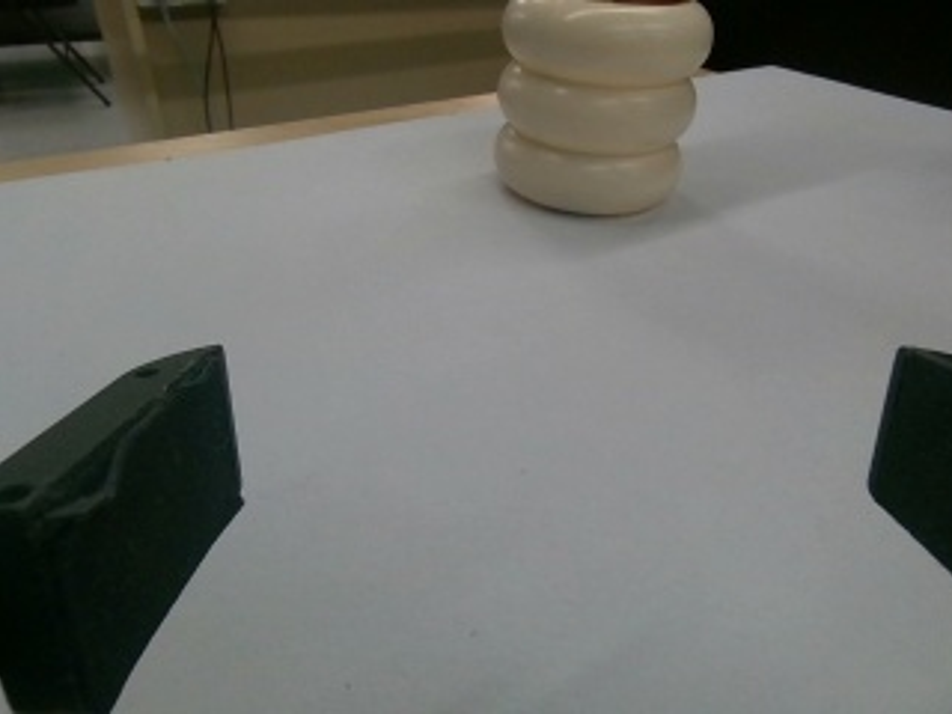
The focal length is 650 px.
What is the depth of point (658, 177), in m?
0.333
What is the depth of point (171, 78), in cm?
138.0
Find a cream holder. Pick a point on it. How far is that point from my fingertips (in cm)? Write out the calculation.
Where the fingertips would meet: pixel (542, 368), depth ≈ 11.2 cm
Cream holder: pixel (596, 90), depth ≈ 30.5 cm
Ahead = object depth - fingertip depth = 30.5 - 11.2 = 19.3 cm
Right of the fingertips ≈ 4.3 cm
Down from the fingertips ≈ -12.8 cm
Distance = sqrt(ahead^2 + right^2 + down^2) = sqrt(19.3^2 + 4.3^2 + (-12.8)^2) = 23.6 cm
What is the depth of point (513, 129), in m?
0.344
